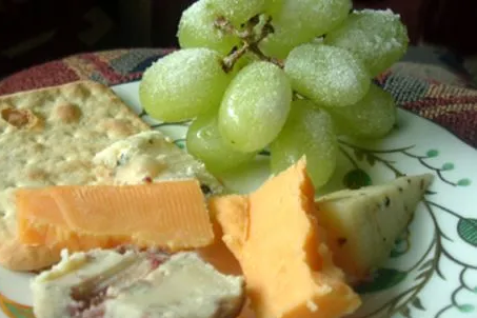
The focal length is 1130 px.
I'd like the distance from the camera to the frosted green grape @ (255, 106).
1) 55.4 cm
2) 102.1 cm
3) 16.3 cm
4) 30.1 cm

4

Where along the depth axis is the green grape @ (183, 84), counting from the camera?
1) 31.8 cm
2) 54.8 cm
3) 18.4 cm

1

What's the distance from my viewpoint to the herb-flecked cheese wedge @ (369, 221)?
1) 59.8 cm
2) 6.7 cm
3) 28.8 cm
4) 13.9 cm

3

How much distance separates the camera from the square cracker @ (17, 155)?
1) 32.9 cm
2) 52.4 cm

1

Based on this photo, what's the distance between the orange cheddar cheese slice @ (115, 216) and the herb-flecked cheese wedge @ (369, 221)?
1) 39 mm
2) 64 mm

2

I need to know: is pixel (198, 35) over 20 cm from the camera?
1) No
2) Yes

2

